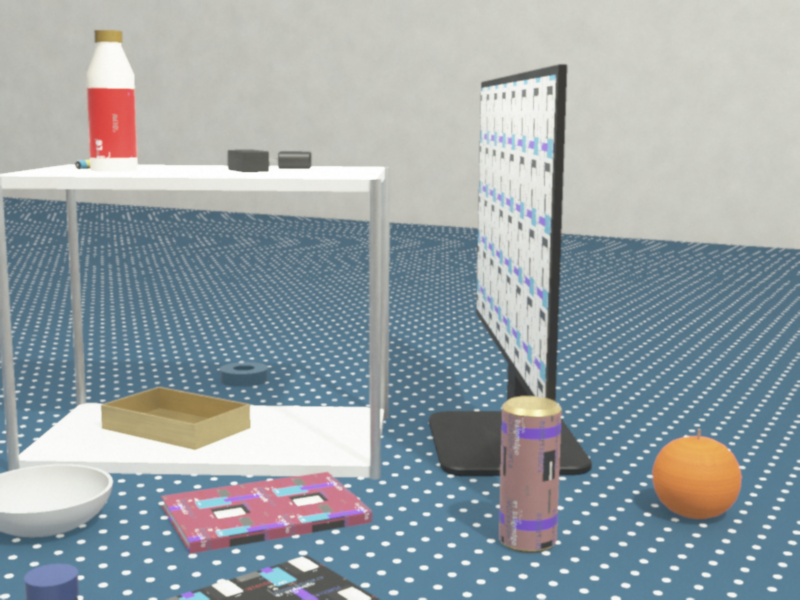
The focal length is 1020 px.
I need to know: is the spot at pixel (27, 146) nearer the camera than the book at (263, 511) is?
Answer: no
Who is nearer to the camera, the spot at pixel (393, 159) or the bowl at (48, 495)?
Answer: The closer one is the bowl at (48, 495).
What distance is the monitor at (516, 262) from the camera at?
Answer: 1114 mm from the camera.
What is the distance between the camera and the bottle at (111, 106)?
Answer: It's roughly 1129 mm from the lens.
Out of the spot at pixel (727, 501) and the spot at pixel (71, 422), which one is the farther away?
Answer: The farther one is the spot at pixel (71, 422).
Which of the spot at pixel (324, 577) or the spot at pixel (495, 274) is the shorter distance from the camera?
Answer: The spot at pixel (324, 577) sits closer.
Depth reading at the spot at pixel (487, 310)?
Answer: The spot at pixel (487, 310) sits about 1346 mm away.
